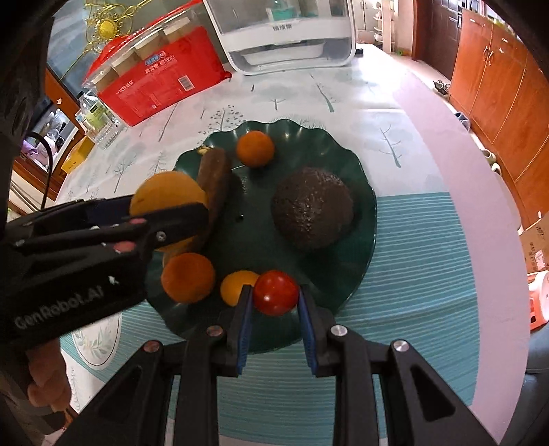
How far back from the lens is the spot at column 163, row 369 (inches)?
2.4 in.
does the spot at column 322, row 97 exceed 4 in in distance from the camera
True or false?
True.
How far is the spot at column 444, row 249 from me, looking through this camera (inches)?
5.8 in from the camera.
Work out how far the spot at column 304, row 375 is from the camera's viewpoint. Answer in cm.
14.0 cm from the camera.
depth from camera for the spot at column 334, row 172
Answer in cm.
It's about 18.0 cm away.
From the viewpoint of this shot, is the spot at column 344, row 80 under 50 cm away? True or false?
True.
